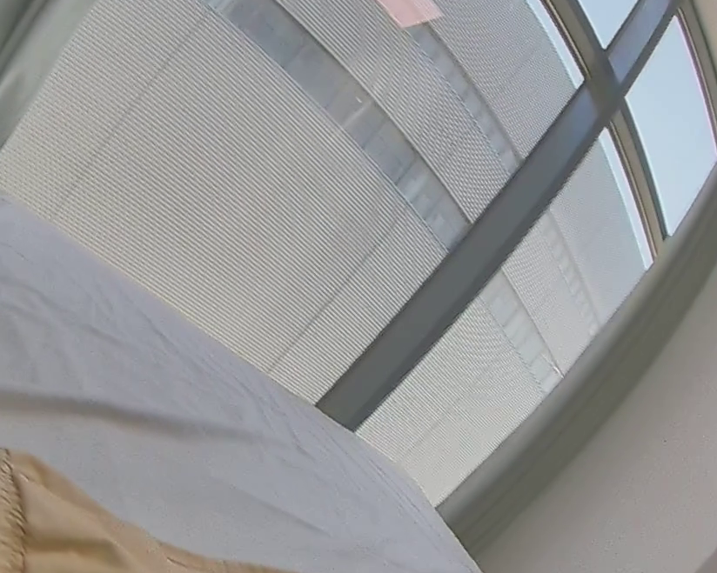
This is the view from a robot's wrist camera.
[INFO] measured depth of the spot at pixel (348, 393): 1.52m
[INFO] d(the spot at pixel (348, 393), the spot at pixel (31, 449)): 1.31m
[INFO] less depth (the spot at pixel (498, 529) vs the spot at pixel (272, 523)): The spot at pixel (272, 523)
